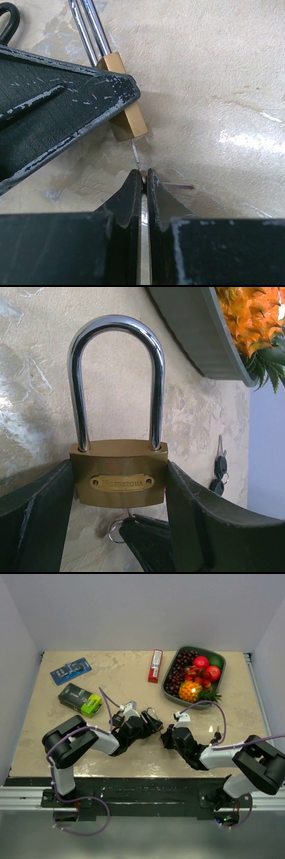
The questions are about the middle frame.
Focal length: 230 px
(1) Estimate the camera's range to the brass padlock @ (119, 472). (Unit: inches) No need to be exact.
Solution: I'd say 5 inches.
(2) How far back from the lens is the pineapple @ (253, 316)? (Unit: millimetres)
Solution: 221 millimetres.
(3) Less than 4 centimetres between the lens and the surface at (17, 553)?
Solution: no
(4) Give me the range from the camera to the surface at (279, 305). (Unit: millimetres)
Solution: Maybe 218 millimetres.
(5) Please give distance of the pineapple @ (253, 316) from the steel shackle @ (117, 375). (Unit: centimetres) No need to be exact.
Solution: Just about 14 centimetres.
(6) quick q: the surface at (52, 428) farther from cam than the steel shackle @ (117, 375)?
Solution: no
